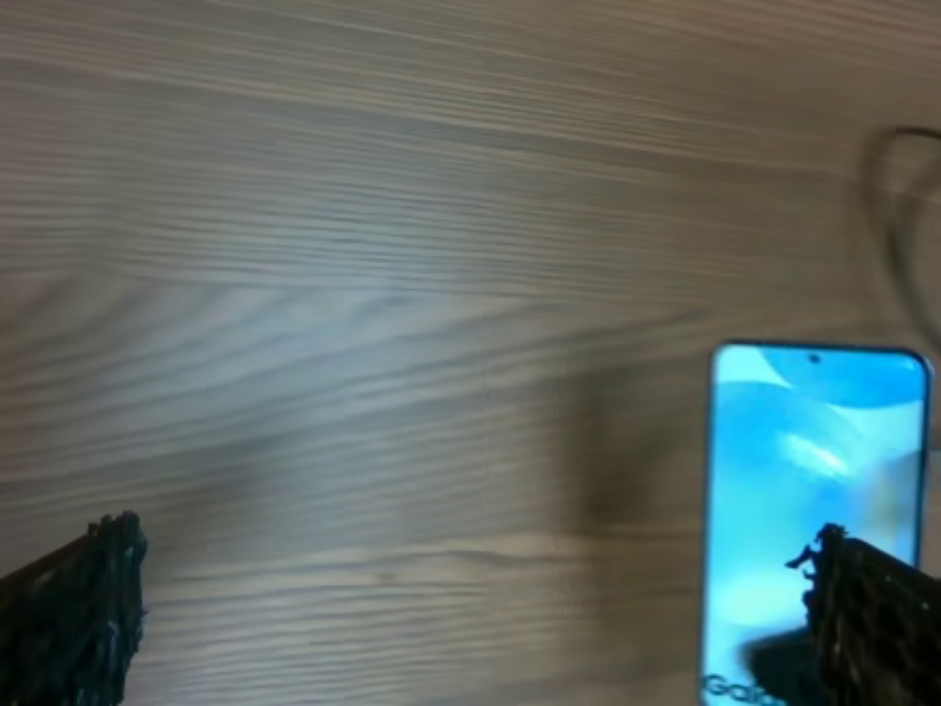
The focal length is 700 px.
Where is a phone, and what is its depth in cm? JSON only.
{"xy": [819, 405], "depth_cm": 26.9}
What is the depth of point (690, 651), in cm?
39.2
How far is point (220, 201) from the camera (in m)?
0.313
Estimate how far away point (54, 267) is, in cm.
28.3
